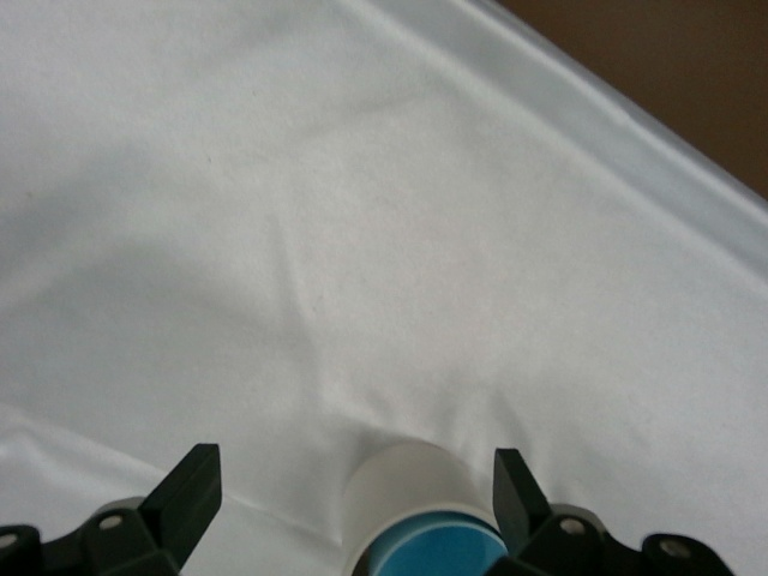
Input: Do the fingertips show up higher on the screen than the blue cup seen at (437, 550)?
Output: yes
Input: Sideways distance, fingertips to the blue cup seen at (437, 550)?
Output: right by 3 cm
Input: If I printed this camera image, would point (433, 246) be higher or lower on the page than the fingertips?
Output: higher
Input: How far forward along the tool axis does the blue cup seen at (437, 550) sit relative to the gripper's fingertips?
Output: around 6 cm
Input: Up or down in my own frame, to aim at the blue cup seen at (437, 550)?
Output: down
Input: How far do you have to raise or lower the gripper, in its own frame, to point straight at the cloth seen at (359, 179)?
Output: up by 12 cm
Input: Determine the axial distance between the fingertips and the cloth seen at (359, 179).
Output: around 13 cm
